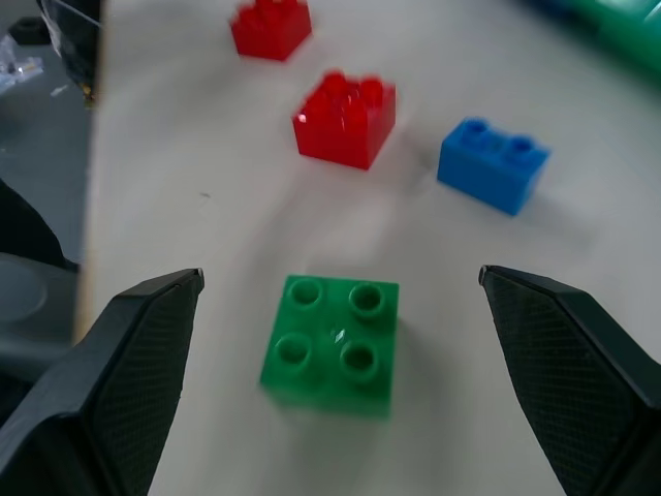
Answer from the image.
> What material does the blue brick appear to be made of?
The blue brick appears to be made of plastic.
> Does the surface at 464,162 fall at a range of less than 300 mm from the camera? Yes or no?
yes
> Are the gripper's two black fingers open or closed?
Open
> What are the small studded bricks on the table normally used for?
Building toy structures
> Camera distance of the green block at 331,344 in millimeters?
100 mm
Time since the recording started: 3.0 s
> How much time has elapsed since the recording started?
3.0 s
